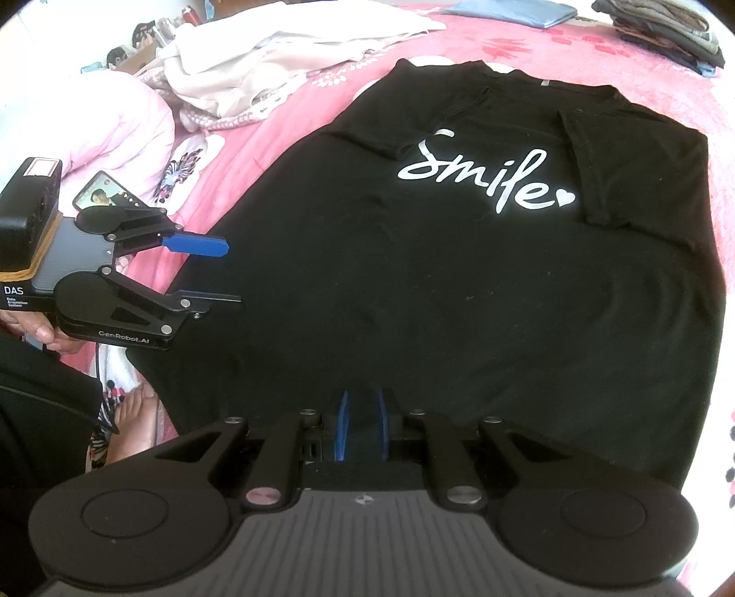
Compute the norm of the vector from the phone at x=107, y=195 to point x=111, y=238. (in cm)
Roughly 33.0cm
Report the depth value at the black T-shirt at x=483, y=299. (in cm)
Roughly 22.3cm
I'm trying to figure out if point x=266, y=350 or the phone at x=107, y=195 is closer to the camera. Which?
Point x=266, y=350
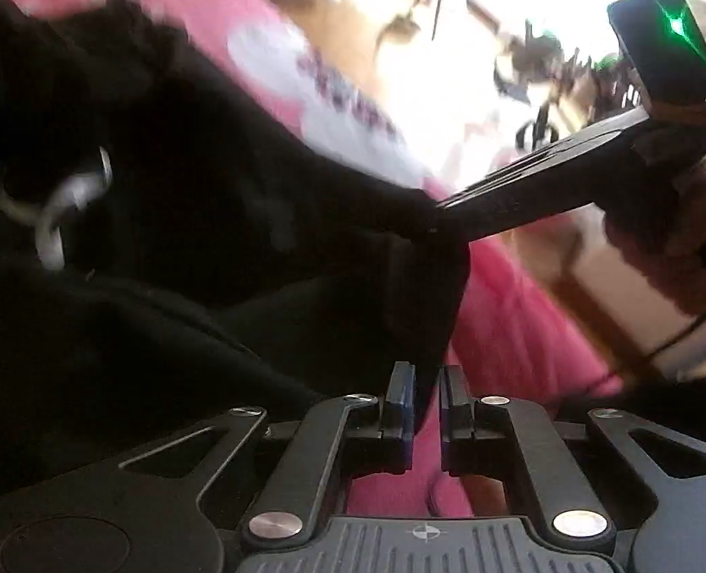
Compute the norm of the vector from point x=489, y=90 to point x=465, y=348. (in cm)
Roughly 191.0cm
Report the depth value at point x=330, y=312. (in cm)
Roughly 24.6cm
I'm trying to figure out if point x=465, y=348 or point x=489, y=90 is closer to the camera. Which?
Point x=465, y=348
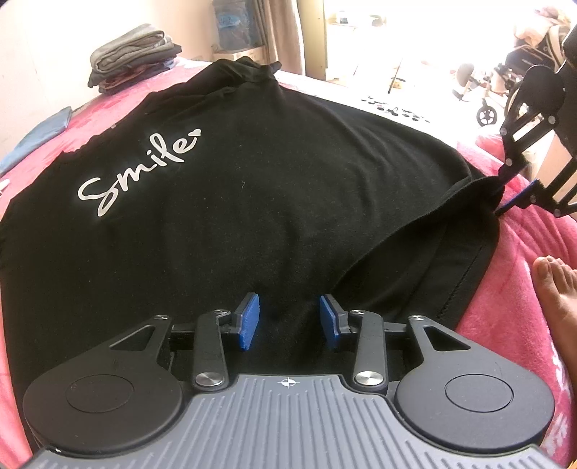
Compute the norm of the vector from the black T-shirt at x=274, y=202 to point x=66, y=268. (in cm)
Roughly 20.7cm
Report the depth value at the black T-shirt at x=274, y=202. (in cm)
Roughly 21.2cm
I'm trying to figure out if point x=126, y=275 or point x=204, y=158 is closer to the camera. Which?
Point x=126, y=275
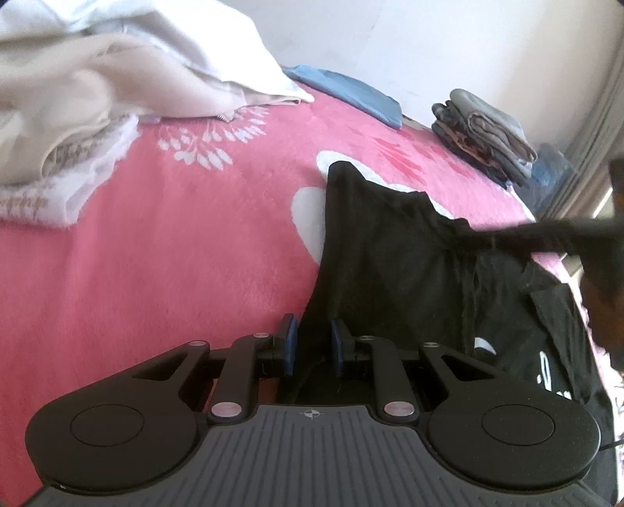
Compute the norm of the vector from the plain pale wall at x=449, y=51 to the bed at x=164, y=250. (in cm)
Roughly 161.2cm
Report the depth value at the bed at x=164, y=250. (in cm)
Roughly 15.6cm
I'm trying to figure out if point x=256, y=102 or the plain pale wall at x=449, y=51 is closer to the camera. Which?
Point x=256, y=102
